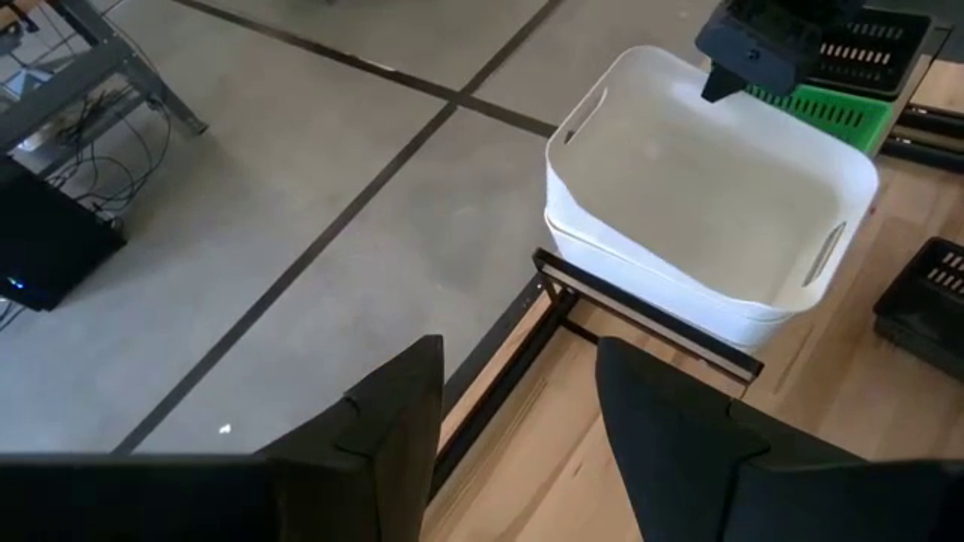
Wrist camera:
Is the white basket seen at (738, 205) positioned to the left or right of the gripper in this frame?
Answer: right
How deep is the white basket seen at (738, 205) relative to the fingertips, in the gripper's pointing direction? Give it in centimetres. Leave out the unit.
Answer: 28.6
